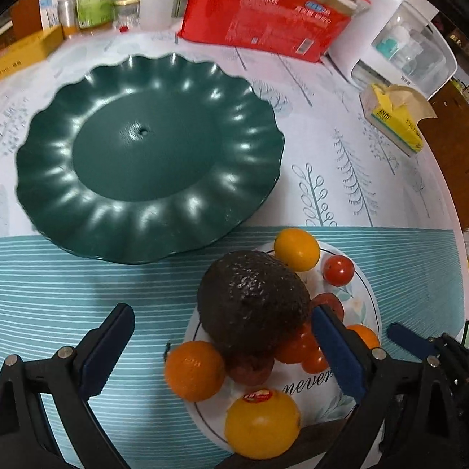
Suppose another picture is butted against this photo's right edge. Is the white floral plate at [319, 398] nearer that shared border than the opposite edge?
yes

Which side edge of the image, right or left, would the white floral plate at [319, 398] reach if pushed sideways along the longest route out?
left

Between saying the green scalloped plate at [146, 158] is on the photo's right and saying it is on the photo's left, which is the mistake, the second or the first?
the first

